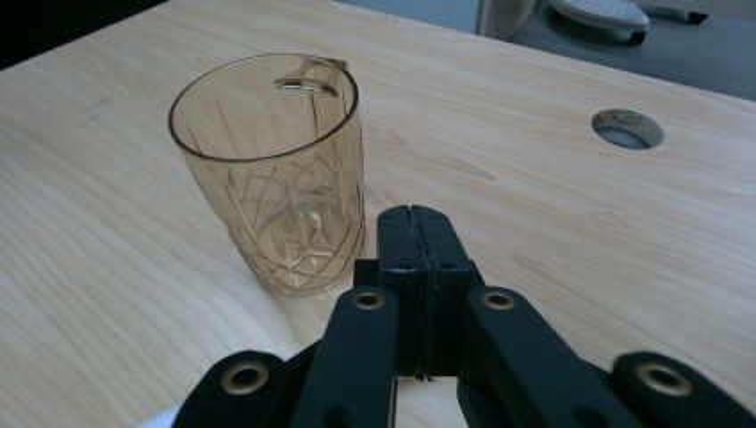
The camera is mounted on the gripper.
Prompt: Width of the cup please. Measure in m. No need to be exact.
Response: 0.07 metres

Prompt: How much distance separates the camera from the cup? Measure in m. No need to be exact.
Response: 0.20 metres

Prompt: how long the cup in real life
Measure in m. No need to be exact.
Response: 0.12 metres

